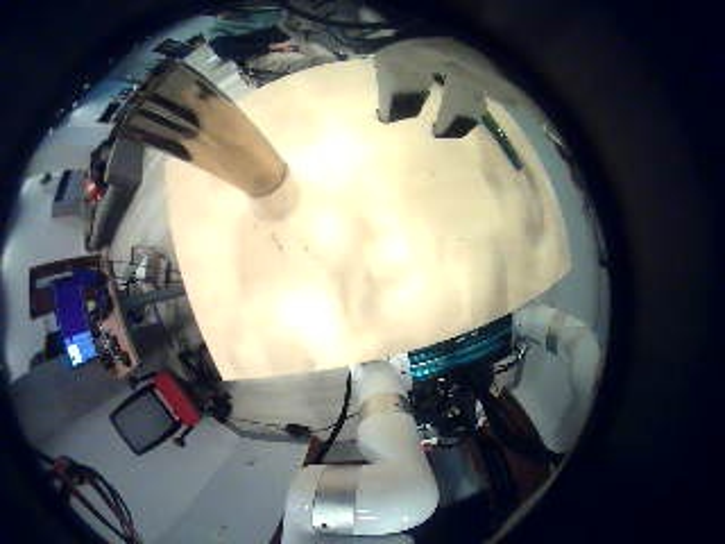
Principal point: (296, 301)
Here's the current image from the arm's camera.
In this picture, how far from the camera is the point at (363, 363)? Approximately 34.5 cm.
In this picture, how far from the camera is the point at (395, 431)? Approximately 17.1 cm.
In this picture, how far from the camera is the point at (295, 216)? Approximately 30.3 cm.
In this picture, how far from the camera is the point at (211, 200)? Approximately 34.7 cm.
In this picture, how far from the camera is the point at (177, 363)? Approximately 164.8 cm.
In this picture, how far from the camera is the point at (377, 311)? Approximately 29.6 cm.
